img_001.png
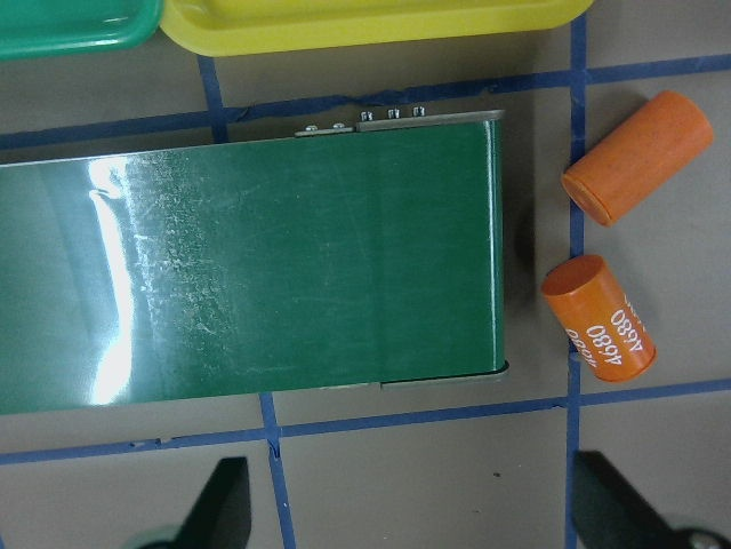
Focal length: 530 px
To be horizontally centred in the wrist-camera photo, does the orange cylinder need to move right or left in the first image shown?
left
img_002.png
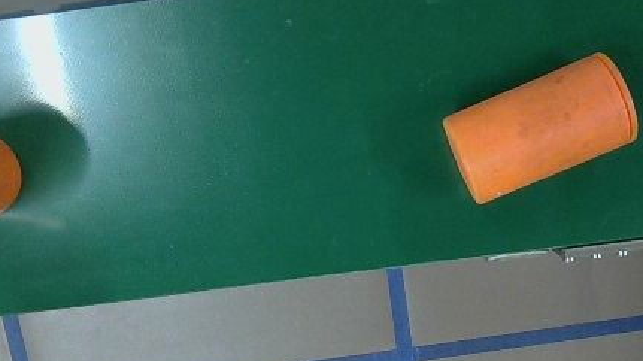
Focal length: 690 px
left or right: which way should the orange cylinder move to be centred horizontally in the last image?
left
